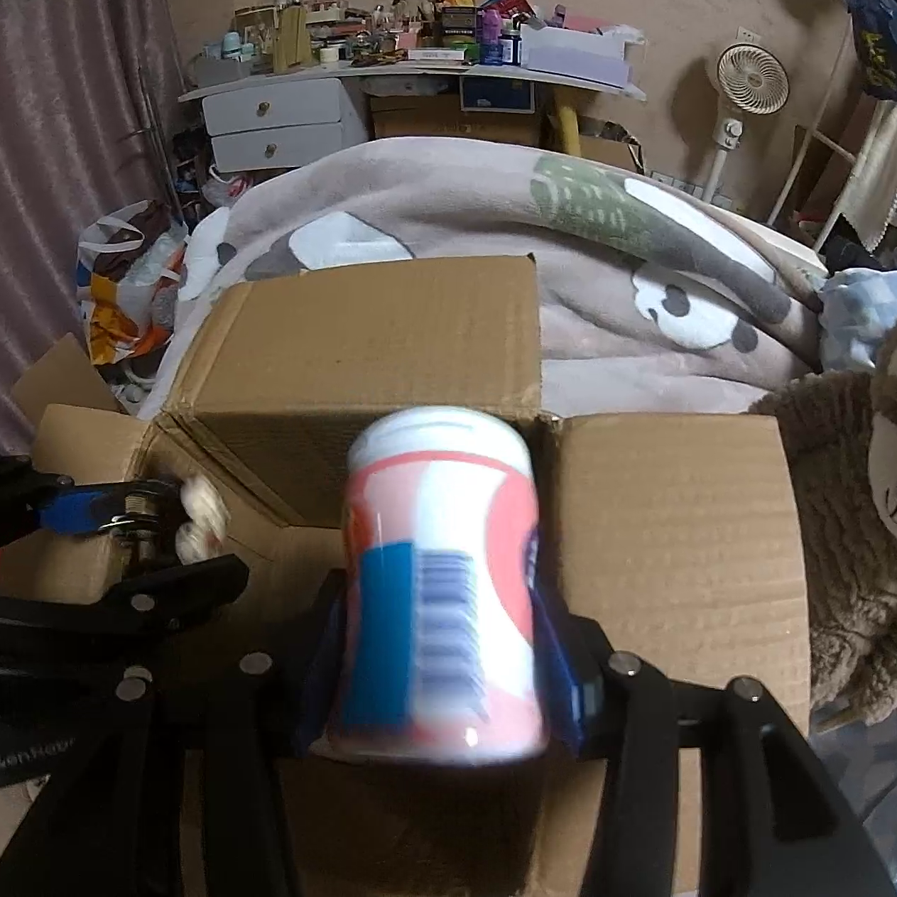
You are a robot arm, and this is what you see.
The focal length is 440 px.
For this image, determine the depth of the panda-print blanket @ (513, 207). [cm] That's 37.7 centimetres.
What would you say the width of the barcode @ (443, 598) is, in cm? About 1.2 centimetres.
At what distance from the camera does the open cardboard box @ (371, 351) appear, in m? Depth: 0.166 metres.
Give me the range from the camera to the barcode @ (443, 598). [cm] The barcode @ (443, 598) sits about 8.2 centimetres away.
